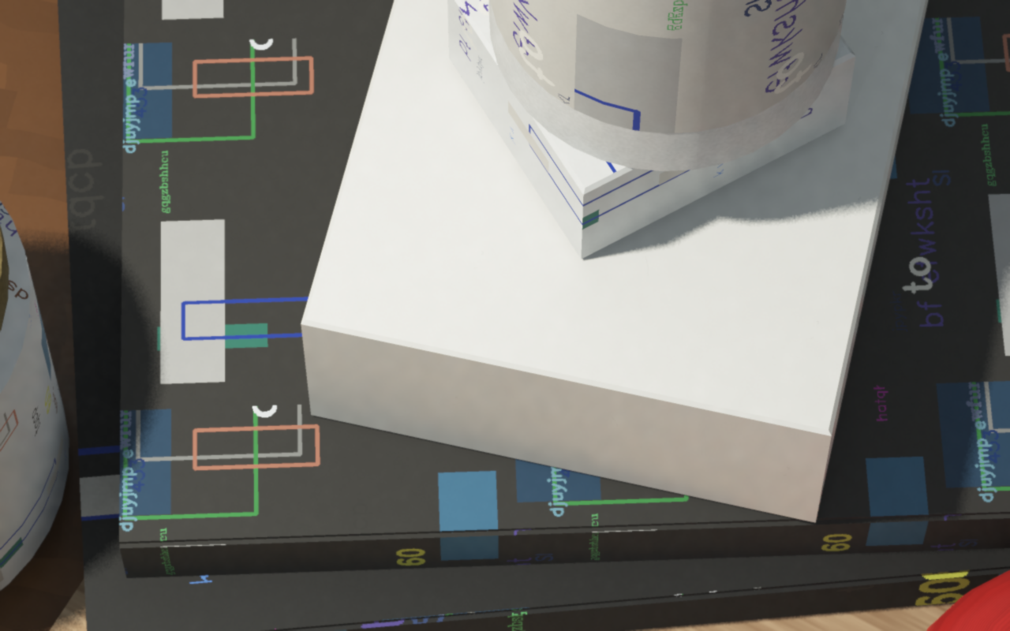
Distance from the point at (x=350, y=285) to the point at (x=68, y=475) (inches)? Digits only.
3.9

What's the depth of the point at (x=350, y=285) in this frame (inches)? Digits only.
29.5

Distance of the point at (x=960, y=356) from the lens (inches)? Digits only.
31.1

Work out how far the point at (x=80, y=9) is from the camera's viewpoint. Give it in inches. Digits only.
33.4

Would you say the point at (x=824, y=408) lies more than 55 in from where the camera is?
No.

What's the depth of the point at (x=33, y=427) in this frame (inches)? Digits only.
30.2

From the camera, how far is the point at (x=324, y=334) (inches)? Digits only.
29.4

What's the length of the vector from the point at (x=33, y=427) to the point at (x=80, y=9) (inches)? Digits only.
4.8

